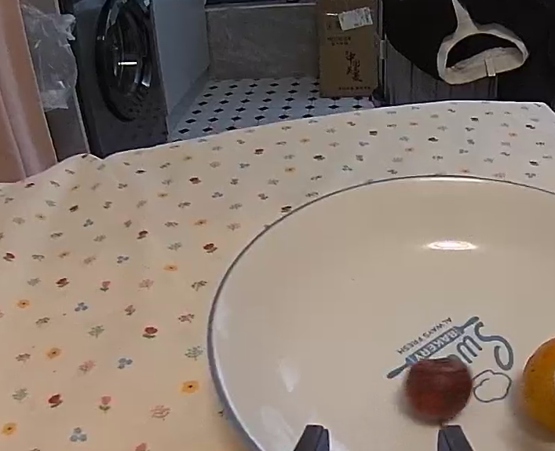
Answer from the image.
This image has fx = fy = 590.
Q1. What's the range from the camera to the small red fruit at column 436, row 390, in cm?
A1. It's roughly 20.0 centimeters from the lens.

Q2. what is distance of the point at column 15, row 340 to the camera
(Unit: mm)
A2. About 279 millimeters.

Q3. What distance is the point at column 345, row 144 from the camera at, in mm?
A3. The depth is 426 millimeters.

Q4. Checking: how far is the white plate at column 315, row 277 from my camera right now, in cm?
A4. Roughly 26.5 centimeters.

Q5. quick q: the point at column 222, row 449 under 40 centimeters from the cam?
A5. Yep

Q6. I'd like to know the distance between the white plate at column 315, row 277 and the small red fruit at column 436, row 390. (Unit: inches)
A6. Roughly 3.3 inches.

